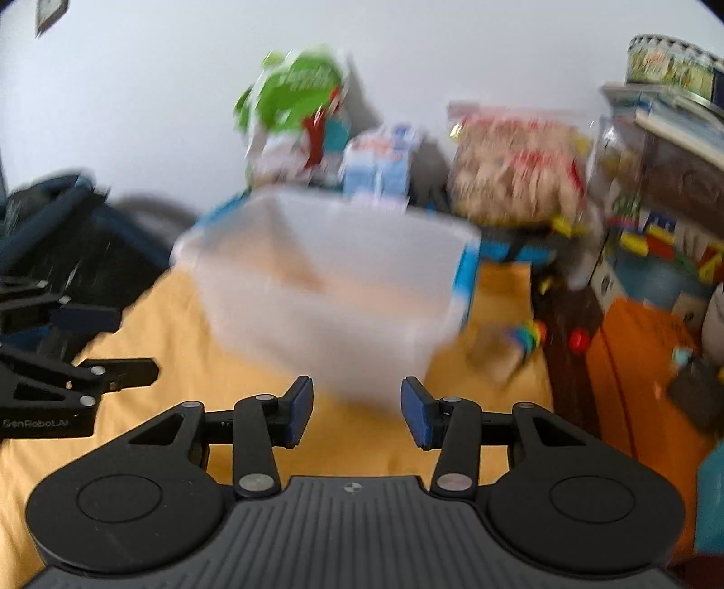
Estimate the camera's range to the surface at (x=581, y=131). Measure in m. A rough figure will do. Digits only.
0.46
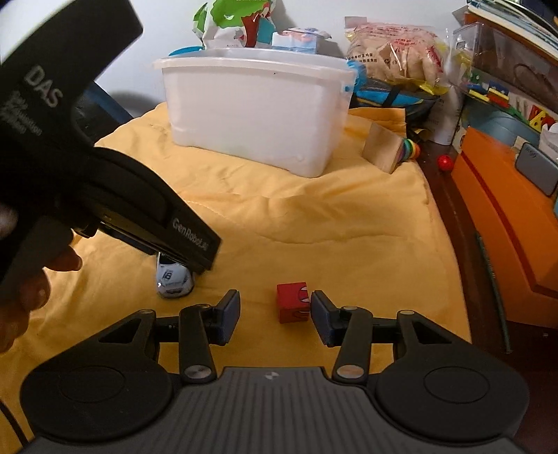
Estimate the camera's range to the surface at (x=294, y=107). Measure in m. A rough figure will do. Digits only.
0.25
